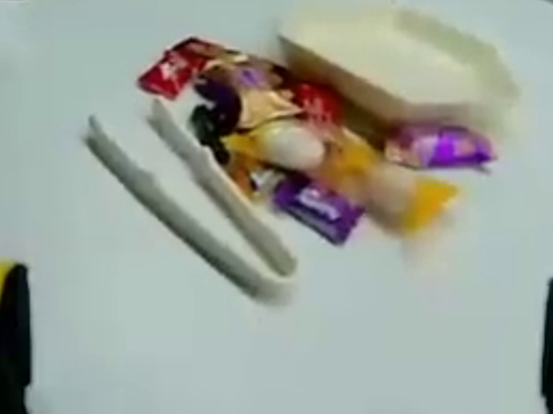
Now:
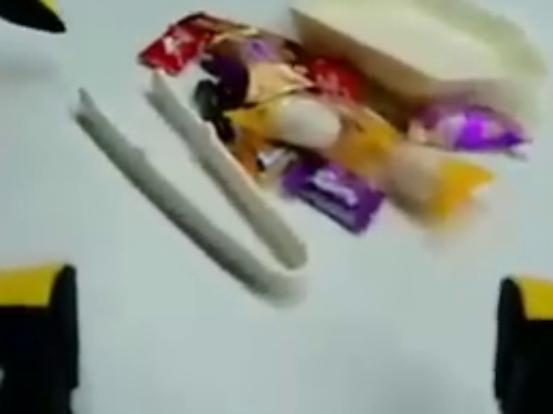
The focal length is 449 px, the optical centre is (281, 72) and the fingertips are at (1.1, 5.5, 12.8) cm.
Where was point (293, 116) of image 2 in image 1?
[282, 143]
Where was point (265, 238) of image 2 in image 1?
[258, 249]
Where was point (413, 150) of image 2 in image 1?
[389, 169]
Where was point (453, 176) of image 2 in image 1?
[426, 192]
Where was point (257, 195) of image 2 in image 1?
[250, 211]
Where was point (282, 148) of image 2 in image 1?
[272, 169]
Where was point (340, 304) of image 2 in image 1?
[324, 309]
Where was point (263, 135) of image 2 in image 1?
[255, 158]
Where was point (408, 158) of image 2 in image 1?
[385, 177]
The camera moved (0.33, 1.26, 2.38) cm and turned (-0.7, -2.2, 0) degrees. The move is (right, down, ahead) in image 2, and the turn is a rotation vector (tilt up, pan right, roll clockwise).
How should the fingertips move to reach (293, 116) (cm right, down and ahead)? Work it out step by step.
In image 1: (282, 143)
Lens distortion: too large to triangulate
Depth ≈ 20.0 cm
Right of the camera = (x − centre x) × depth / focal length = (293 − 281) × 20.0 / 449 = 0.5 cm
Down from the camera = (y − centre y) × depth / focal length = (116 − 72) × 20.0 / 449 = 2.0 cm
Offset = (right, down, depth) − fingertips = (0.5, 2.0, 20.0) − (1.1, 5.5, 12.8) = (-0.6, -3.5, 7.2) cm
Between the fingers? no
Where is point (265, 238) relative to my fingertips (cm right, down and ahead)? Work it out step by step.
In image 1: (258, 249)
Lens distortion: small
With the camera's turn undone = (258, 249) rotated by (0.7, 2.2, 0) degrees = (275, 242)
Disparity in x = 275 − 265 = 10 px
Pixels from centre = 275 − 281 = -6 px
Depth = (focal length × move right − pixels from centre × move ahead) / disparity = (449 × 0.33 − (-6) × 2.38) / 10 = (148.17 − (-14.28)) / 10 = 162.45 / 10 = 16.2 cm
Right of the camera ≈ -0.6 cm
Down from the camera ≈ 6.3 cm
Offset = (right, down, depth) − fingertips = (-0.6, 6.3, 16.2) − (1.1, 5.5, 12.8) = (-1.7, 0.8, 3.4) cm
Between the fingers? no
